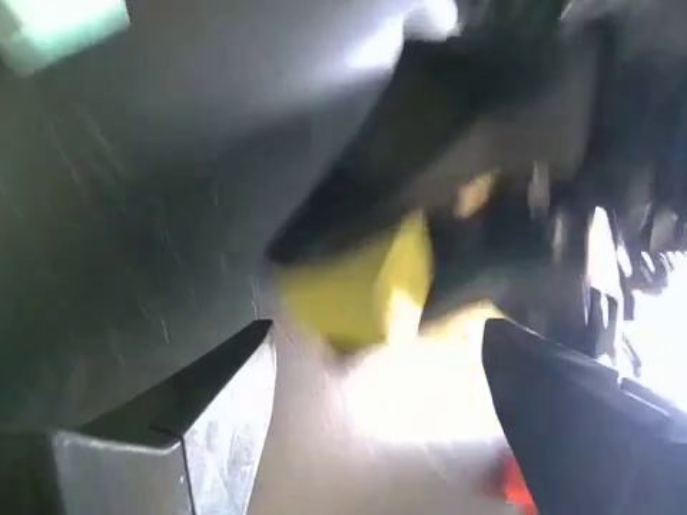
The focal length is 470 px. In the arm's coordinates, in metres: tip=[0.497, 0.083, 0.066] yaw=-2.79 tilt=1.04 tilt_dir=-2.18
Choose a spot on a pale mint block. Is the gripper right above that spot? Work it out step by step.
Pale mint block: pixel (37, 30)
Spot straight below the gripper: (199, 336)
Offset right in the image ≈ -0.061 m
Offset up in the image ≈ 0.066 m
Image right, in the arm's axes = (cos(yaw), sin(yaw)) = (cos(-2.79), sin(-2.79)) = (-0.939, -0.344)
Image up, in the arm's axes = (-sin(yaw), cos(yaw)) = (0.344, -0.939)
Move = offset right * image right + offset up * image up = -0.061 * (-0.939, -0.344) + 0.066 * (0.344, -0.939) = (0.080, -0.041) m
Goal = tip + move = (0.497, 0.083) + (0.080, -0.041) = (0.577, 0.042) m
Distance to move = sqrt(0.080^2 + (-0.041)^2) = 0.090 m
Lined up (within 0.02 m)? 0.090 >= 0.02, so no
